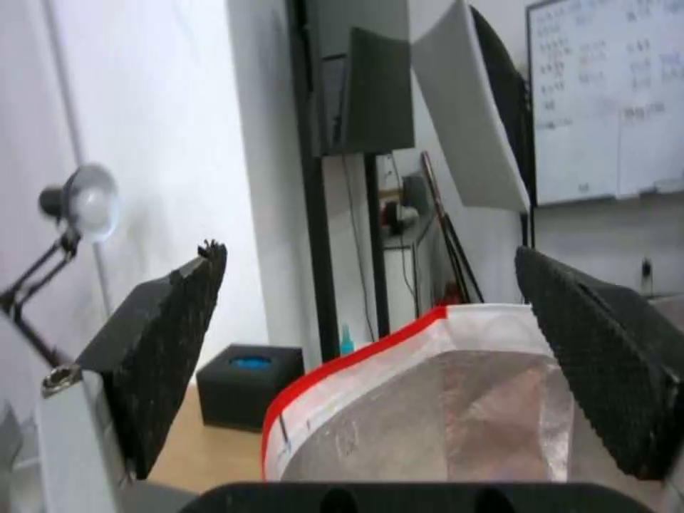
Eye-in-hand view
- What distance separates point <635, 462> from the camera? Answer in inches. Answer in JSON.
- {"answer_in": 3}
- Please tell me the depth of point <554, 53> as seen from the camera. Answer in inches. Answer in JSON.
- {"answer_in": 85}
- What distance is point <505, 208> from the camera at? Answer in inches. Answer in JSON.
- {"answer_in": 62}
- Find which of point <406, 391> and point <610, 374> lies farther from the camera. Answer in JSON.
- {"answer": "point <406, 391>"}
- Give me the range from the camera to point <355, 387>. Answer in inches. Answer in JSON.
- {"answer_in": 9}
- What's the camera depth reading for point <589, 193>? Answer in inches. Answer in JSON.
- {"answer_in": 89}
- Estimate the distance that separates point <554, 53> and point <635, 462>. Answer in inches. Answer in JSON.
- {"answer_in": 104}
